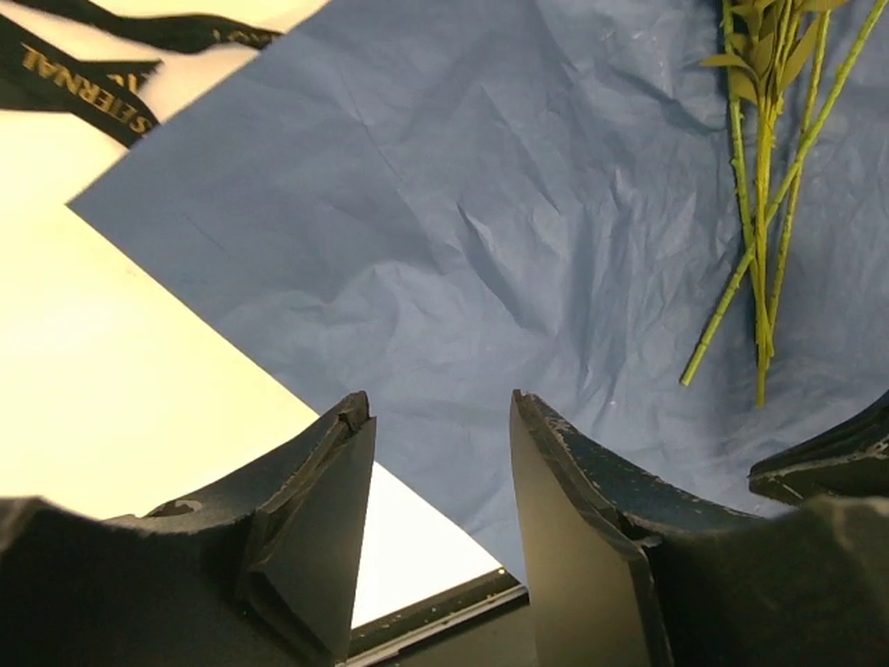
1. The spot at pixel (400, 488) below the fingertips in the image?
Yes.
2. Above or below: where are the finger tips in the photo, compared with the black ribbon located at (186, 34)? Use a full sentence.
In the photo, the finger tips are below the black ribbon located at (186, 34).
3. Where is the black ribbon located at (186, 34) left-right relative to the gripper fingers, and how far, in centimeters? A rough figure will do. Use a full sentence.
With respect to the gripper tips, the lateral displacement of the black ribbon located at (186, 34) is 13 cm left.
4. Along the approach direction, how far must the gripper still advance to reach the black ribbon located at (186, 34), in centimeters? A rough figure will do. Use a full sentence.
Ignoring sideways offset, the black ribbon located at (186, 34) is ahead of the fingertips along the tool axis by 21 cm.
